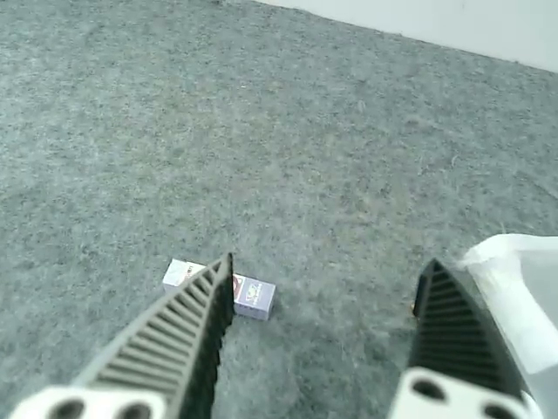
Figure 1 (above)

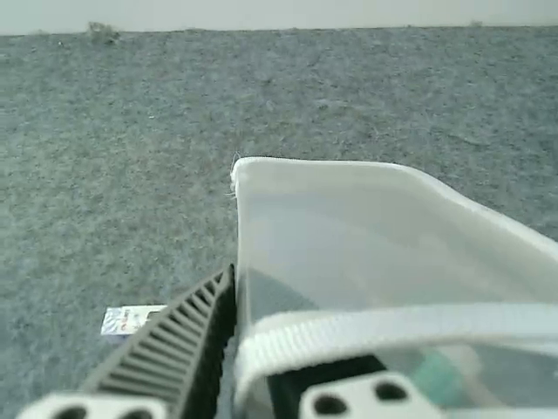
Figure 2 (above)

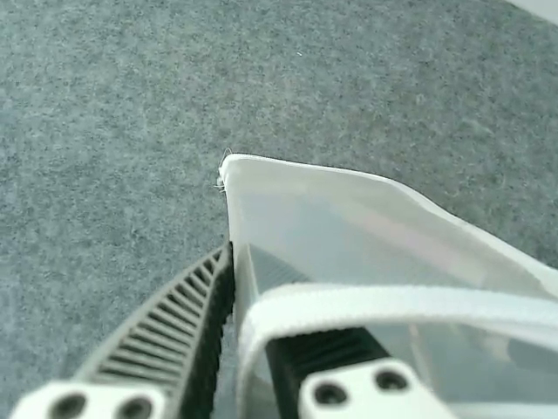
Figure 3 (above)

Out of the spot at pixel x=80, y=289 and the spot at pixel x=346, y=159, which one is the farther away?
The spot at pixel x=346, y=159.

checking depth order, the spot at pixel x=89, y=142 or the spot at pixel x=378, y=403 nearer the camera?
The spot at pixel x=378, y=403.

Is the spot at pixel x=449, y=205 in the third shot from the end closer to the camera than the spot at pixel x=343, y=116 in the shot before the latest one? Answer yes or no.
Yes.

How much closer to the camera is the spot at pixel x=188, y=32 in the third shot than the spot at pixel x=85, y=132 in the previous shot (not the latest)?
6.1 centimetres.

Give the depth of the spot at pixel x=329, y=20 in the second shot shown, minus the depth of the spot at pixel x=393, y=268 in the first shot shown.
23.9 centimetres.

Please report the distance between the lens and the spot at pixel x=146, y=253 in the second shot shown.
About 26.6 centimetres.

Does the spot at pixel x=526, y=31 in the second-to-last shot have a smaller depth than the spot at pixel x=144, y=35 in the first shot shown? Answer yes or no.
No.

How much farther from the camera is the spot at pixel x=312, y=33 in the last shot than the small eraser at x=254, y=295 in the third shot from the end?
10.0 centimetres.

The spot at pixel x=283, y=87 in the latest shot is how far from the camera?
About 28.6 centimetres.

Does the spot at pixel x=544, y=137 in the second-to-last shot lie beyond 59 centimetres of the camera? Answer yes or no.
No.

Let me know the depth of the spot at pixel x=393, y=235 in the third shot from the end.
About 24.4 centimetres.

